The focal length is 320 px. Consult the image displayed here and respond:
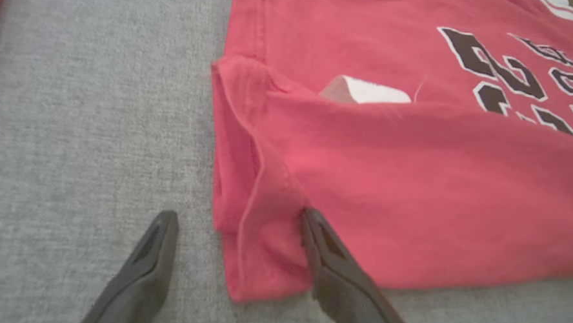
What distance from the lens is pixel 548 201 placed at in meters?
0.144

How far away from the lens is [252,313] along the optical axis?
0.302ft

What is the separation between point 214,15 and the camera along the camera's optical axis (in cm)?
15.4

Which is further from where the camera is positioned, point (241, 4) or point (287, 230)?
point (241, 4)

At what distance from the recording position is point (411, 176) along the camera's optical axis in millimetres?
128

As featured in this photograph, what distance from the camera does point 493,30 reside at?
253 mm

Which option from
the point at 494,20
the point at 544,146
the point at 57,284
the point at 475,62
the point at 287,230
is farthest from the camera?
the point at 494,20

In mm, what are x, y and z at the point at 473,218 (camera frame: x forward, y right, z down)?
(129, 71, 22)

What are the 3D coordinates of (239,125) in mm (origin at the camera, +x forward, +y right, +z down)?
(100, -15, -11)

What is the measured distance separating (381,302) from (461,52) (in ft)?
0.597

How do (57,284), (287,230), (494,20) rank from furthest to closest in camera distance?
(494,20) > (287,230) > (57,284)

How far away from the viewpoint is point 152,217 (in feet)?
0.305

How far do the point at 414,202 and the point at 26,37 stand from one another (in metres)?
0.159

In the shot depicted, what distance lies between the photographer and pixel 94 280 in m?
0.078

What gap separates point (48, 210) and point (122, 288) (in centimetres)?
4.0

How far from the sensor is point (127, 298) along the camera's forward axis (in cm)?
6.2

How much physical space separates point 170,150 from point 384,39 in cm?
13.6

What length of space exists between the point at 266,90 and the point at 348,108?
0.030m

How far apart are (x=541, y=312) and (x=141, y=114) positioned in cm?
18.0

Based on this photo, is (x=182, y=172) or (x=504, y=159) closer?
(x=182, y=172)

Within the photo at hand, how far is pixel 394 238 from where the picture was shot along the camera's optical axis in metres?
0.117

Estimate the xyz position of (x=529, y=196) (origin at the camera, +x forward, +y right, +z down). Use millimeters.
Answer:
(142, 99, 15)

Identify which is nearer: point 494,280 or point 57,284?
point 57,284
